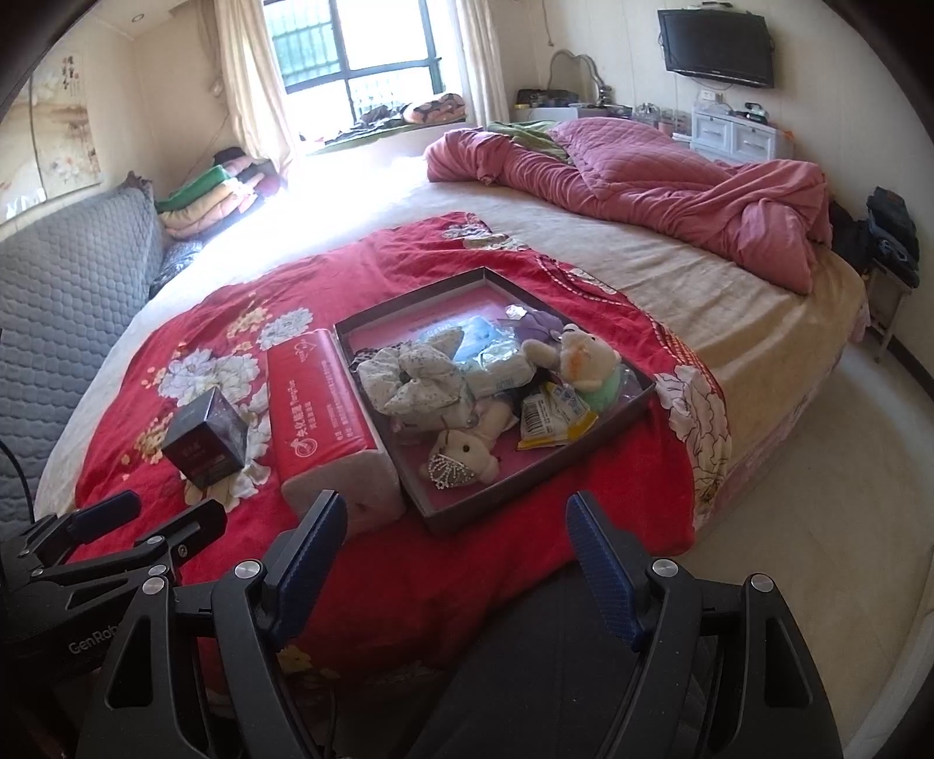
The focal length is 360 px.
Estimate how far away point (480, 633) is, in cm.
21.4
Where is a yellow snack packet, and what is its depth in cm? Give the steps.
Position in the image: (549, 414)
Endpoints: (521, 414), (594, 422)
Apparent size = √((594 − 521)² + (422 − 414)²) = 73 px
True size ≈ 5.9 cm
Distance from the camera = focal length × true size ÷ apparent size = 360 × 5.9 ÷ 73 = 29.1 cm
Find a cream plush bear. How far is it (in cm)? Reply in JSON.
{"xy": [589, 363], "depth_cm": 25.5}
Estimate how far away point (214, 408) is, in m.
0.33
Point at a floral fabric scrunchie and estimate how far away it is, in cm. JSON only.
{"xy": [413, 378], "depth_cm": 27.1}
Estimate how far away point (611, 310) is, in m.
0.41
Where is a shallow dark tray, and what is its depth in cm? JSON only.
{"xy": [509, 483], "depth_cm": 24.8}
